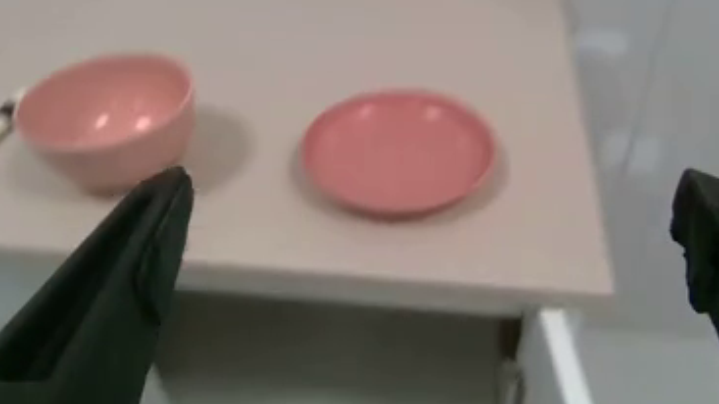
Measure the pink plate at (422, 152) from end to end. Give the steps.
Physical span: about 16.8 cm
Endpoints: (302, 152), (494, 152)
Span in pixels = 494 - 302 = 192 px
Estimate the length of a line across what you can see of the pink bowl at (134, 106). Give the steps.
Physical span: about 14.3 cm
Endpoints: (43, 156), (189, 77)
Span in pixels = sqrt((189 - 43)^2 + (156 - 77)^2) = 166 px
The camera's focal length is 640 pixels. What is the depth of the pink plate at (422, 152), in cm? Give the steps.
Distance from the camera = focal length * physical span / span in pixels = 640 * 16.8 / 192 = 56.0 cm
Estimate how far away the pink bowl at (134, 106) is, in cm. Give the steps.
Distance from the camera = focal length * physical span / span in pixels = 640 * 14.3 / 166 = 55.1 cm
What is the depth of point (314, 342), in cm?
86.1
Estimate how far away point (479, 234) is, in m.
0.51
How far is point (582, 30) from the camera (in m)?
0.97
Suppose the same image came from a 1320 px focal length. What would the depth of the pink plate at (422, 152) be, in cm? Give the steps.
Distance from the camera = focal length * physical span / span in pixels = 1320 * 16.8 / 192 = 115.5 cm
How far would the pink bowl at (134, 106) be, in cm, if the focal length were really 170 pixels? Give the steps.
Distance from the camera = focal length * physical span / span in pixels = 170 * 14.3 / 166 = 14.6 cm
